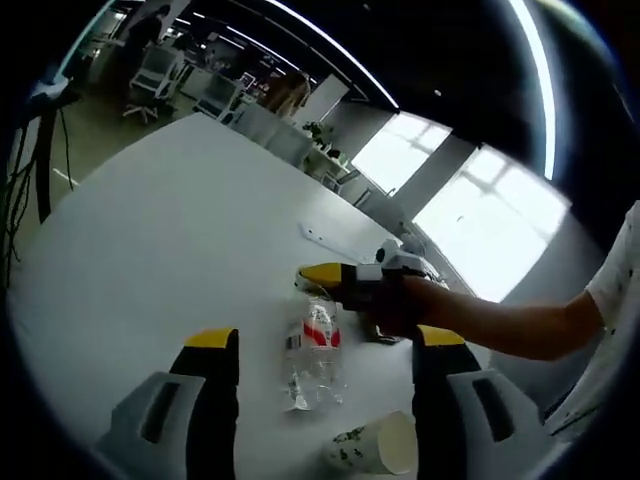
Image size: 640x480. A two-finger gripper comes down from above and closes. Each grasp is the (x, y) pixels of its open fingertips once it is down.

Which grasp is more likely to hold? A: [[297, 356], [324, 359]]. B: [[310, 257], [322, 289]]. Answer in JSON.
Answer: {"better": "B", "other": "too_narrow"}

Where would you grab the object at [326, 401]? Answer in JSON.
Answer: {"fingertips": [[309, 262], [318, 284]]}

